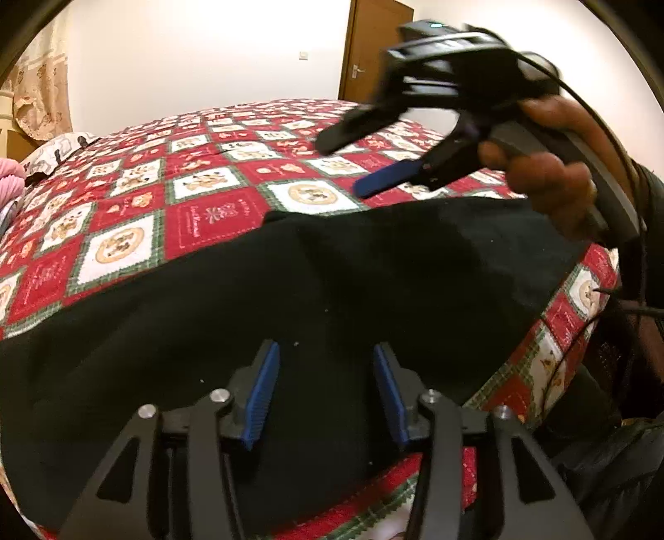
Relative to the camera, the spot at [163, 309] sits at a depth of 0.119 m.
Relative to the camera, the spot at [143, 352] sits at a depth of 0.100 m.
Relative to the camera, the spot at [148, 357] sits at a depth of 0.100 m.
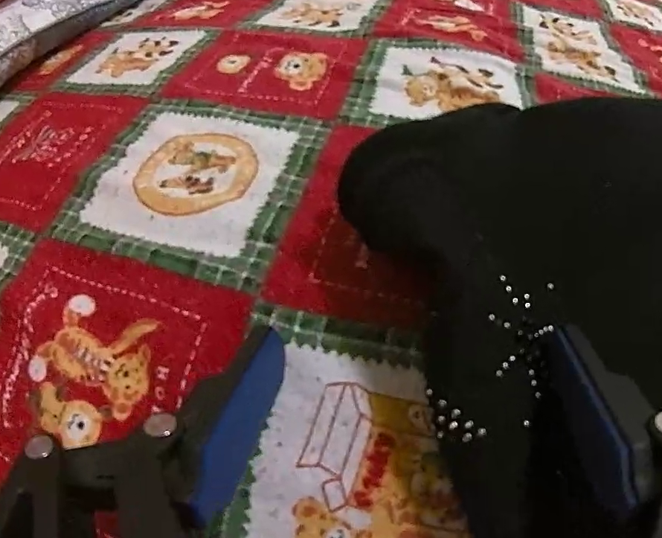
Relative to the camera, the spot at [84, 453] sits at a depth of 0.076 m.
Relative to the camera, the spot at [602, 234] sits at a depth of 0.114 m.
Relative to the camera, the spot at [116, 282] sits at a depth of 0.142 m.
